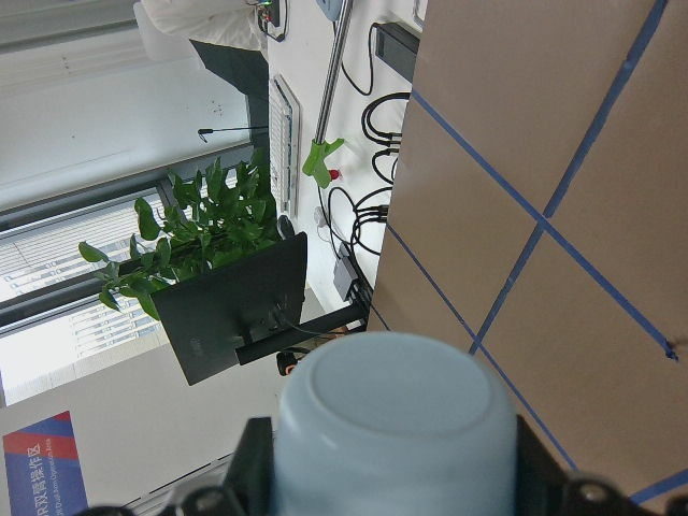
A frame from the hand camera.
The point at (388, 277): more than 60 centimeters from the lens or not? Yes.
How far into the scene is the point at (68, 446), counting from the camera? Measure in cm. 226.2
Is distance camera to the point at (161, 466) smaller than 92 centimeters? No.
